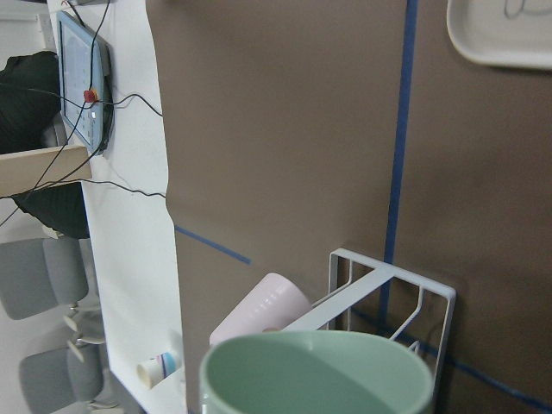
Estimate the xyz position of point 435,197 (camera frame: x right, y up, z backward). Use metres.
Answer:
(0.140, 0.011, -0.353)

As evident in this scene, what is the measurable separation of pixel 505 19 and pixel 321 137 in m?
0.192

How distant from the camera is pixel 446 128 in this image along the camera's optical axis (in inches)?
13.08

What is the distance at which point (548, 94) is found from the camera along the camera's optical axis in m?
0.277

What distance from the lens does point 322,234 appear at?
1.501ft

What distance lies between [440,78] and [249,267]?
354 mm

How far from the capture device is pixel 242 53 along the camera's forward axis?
0.474m

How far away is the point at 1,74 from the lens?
1249mm

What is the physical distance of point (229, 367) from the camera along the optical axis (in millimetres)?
171

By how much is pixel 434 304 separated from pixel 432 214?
0.291ft

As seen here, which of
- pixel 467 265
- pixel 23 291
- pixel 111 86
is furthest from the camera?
pixel 23 291

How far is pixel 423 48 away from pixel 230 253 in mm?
380

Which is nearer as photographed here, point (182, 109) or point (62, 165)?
point (182, 109)

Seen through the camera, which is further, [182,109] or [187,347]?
[187,347]

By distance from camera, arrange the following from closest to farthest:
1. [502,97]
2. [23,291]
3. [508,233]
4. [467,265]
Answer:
1. [502,97]
2. [508,233]
3. [467,265]
4. [23,291]

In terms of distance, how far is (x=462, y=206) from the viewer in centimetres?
33.9

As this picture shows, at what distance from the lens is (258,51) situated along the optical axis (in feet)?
1.496

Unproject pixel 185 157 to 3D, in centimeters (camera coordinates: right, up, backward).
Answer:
(-14.0, 8.0, -61.5)

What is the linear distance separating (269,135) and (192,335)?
441 millimetres

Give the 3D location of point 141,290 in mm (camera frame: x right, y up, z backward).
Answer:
(-375, -224, -1112)

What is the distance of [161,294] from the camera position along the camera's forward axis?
1026mm

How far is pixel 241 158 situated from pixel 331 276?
0.193m

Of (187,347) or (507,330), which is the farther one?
(187,347)
